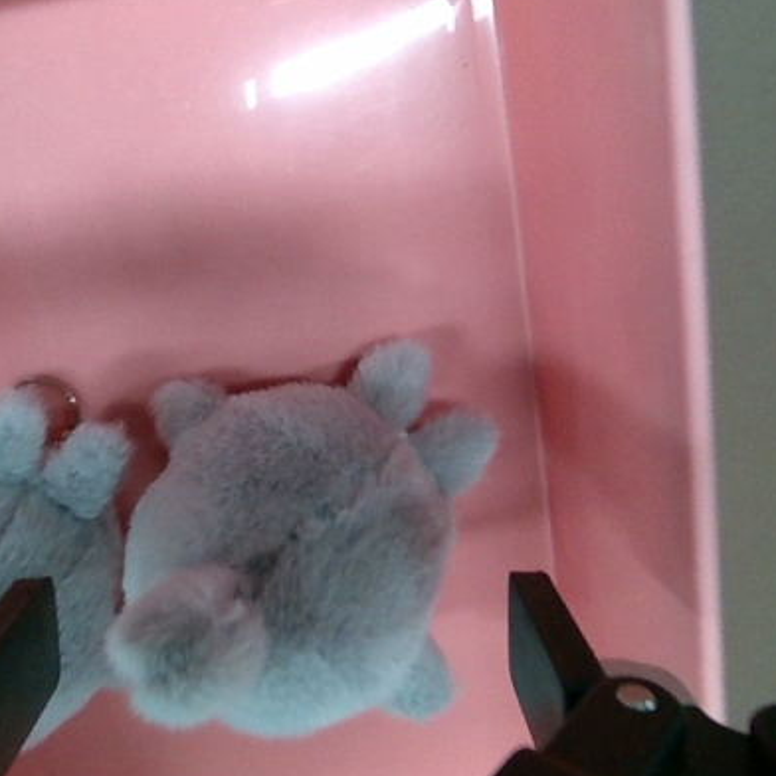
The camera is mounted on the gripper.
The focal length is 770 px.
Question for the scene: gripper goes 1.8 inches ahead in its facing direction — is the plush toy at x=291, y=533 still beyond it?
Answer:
no
